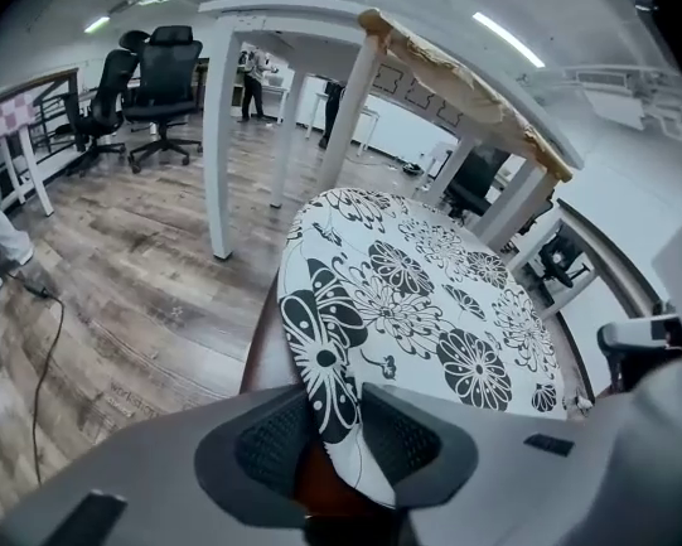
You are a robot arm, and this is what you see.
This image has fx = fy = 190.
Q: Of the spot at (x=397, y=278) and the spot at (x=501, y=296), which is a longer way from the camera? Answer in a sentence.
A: Of the spot at (x=397, y=278) and the spot at (x=501, y=296), the camera is farther from the spot at (x=501, y=296).
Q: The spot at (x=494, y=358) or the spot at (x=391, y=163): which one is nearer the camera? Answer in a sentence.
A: In this photo, of the spot at (x=494, y=358) and the spot at (x=391, y=163), the one closer to the camera is the spot at (x=494, y=358).
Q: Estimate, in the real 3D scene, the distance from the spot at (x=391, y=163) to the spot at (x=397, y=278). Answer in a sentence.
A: As the crow flies, the spot at (x=391, y=163) to the spot at (x=397, y=278) is 413.3 centimeters.
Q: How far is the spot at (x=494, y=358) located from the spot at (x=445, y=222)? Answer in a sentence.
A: A straight line from the spot at (x=494, y=358) to the spot at (x=445, y=222) would be 23.4 centimeters long.
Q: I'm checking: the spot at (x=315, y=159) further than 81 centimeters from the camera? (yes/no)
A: Yes.
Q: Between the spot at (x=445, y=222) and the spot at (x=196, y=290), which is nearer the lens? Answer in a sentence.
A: Between the spot at (x=196, y=290) and the spot at (x=445, y=222), the one closer to the camera is the spot at (x=445, y=222).
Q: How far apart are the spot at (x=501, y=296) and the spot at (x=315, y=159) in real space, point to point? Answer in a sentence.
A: Going straight from the spot at (x=501, y=296) to the spot at (x=315, y=159) covers 225.8 centimeters.
